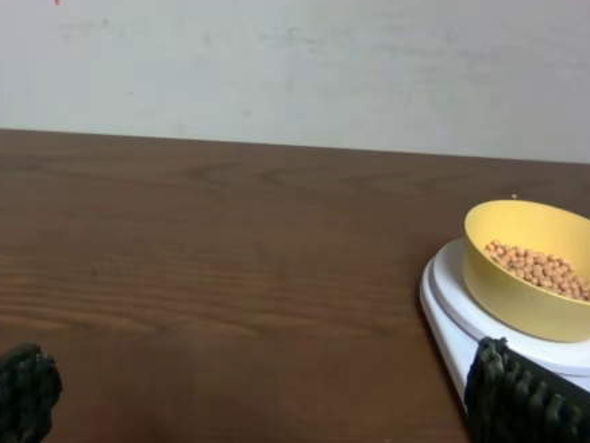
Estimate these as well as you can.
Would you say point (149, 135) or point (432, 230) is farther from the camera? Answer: Point (149, 135).
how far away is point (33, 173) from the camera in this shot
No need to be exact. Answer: 18 inches.
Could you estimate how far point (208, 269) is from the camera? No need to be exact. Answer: 14 inches.
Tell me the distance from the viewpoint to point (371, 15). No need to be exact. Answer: 21 inches.
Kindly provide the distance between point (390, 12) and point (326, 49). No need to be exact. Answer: 3 inches.
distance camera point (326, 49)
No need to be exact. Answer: 22 inches.
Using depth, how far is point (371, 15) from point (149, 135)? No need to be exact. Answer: 13 inches.
